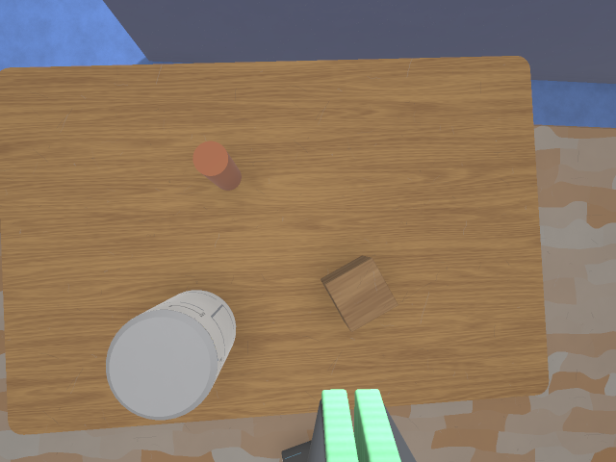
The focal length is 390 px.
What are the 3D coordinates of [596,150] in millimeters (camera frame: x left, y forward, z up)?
(-293, 398, 82)

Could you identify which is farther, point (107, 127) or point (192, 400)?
point (107, 127)

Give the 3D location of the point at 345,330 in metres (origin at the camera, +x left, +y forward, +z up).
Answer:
(-0.036, 0.378, -0.096)

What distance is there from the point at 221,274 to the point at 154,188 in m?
0.104

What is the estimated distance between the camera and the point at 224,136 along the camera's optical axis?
37.5 cm

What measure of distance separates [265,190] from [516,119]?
0.260 metres

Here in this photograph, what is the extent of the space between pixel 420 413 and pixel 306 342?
0.434ft

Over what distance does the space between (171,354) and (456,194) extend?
29.4cm

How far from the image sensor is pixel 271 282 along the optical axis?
37.5 cm

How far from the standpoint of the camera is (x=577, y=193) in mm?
396

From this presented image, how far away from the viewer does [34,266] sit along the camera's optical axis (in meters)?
0.362

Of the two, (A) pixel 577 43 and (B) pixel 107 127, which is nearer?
(B) pixel 107 127

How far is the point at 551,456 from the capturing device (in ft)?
1.278

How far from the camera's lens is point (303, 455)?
14.09 inches

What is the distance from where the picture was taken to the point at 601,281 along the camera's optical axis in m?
0.396

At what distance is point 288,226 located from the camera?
0.377 m

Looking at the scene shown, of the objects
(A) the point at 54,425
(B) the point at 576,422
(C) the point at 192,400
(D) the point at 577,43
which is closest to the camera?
(C) the point at 192,400
